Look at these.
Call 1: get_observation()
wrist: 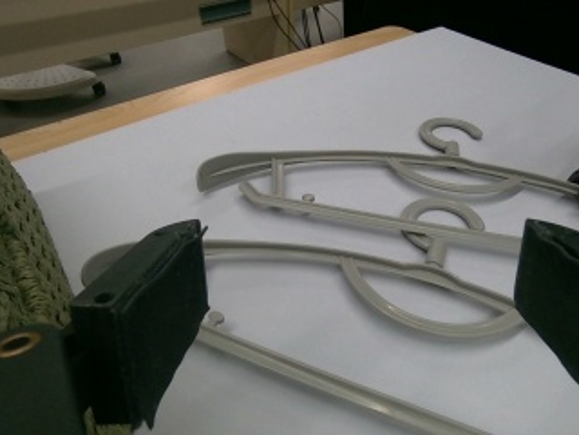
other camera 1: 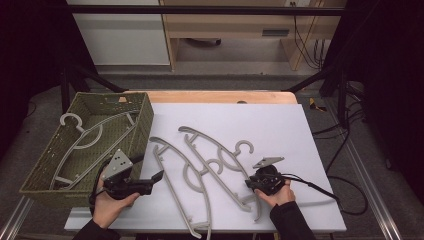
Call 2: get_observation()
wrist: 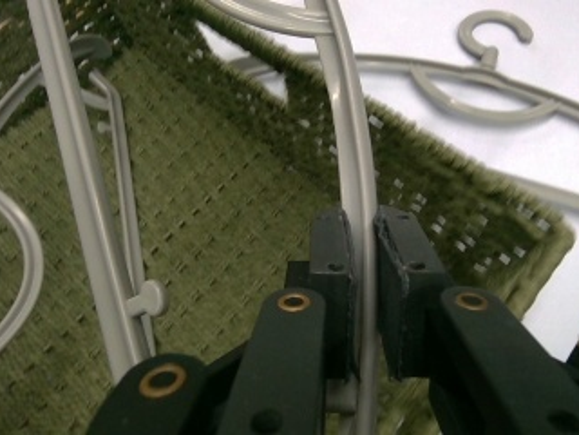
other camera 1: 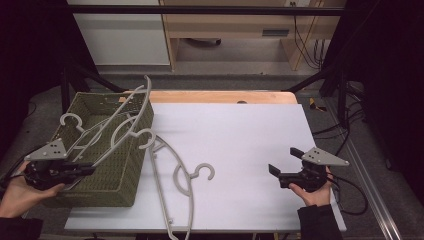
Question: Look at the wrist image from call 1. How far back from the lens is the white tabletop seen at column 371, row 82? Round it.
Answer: 0.49 metres

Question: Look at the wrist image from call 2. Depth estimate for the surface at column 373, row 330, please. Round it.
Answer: 0.09 metres

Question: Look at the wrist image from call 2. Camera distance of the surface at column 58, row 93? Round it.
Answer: 0.10 metres

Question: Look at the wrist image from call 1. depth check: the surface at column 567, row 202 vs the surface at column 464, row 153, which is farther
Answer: the surface at column 464, row 153

